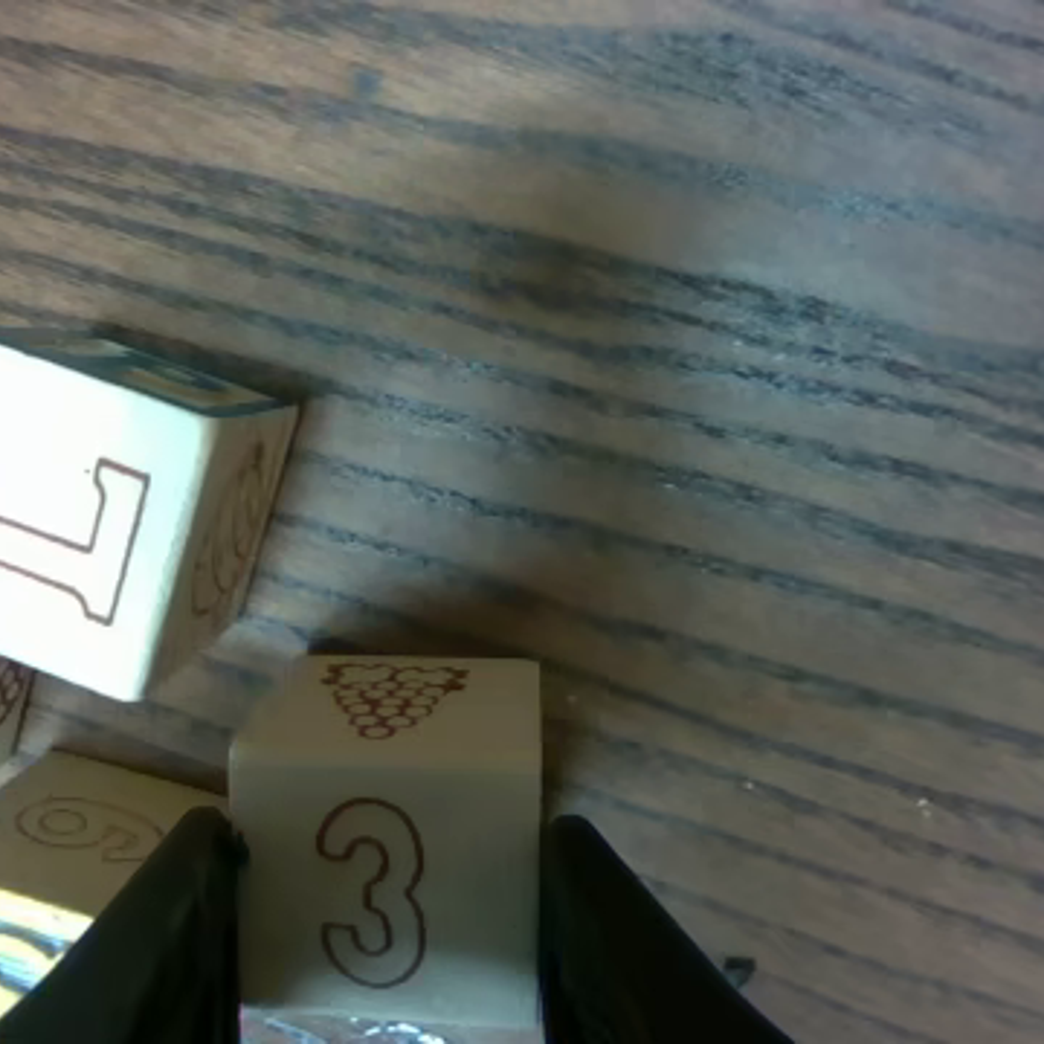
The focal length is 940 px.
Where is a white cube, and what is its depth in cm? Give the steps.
Pixel: (387, 752)
Edges: (245, 835), (538, 843)
Apparent size = √((538 − 245)² + (843 − 835)²) = 293 px
True size ≈ 2.7 cm
Distance = focal length × true size ÷ apparent size = 940 × 2.7 ÷ 293 = 8.7 cm
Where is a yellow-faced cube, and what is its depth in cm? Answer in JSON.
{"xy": [13, 880], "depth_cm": 10.1}
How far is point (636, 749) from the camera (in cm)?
11.6
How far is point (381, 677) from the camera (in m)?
0.110
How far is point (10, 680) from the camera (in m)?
0.121
